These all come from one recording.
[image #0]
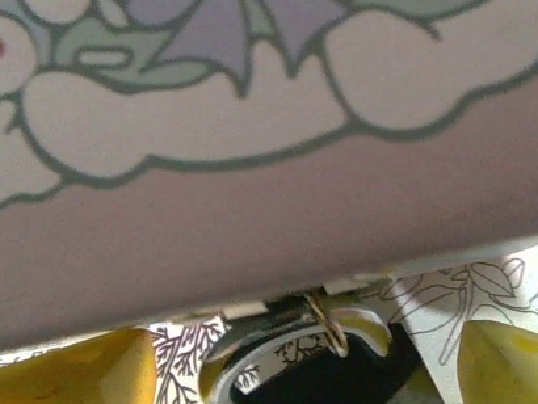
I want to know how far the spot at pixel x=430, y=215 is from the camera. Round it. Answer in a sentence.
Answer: The spot at pixel x=430, y=215 is at a depth of 5 cm.
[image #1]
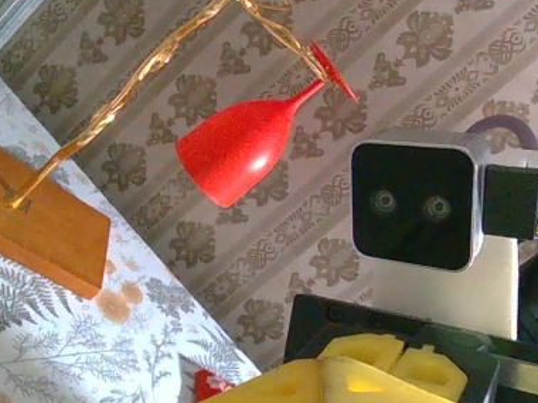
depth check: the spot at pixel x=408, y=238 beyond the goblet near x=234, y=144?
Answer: No
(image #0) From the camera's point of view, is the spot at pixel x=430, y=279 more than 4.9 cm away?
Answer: Yes
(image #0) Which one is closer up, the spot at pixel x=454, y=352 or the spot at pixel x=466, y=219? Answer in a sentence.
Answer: Comparing the spot at pixel x=454, y=352 and the spot at pixel x=466, y=219, the smaller distance from the camera belongs to the spot at pixel x=466, y=219.
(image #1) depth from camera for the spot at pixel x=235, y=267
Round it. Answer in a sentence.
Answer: The camera is separated from the spot at pixel x=235, y=267 by 76 cm.
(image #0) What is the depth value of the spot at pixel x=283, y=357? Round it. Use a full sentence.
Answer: The distance from the camera to the spot at pixel x=283, y=357 comes out to 10 cm.
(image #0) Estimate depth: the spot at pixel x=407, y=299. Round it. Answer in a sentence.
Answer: The distance from the camera to the spot at pixel x=407, y=299 is 10 cm.
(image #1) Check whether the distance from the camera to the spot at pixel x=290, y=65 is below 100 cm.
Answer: Yes
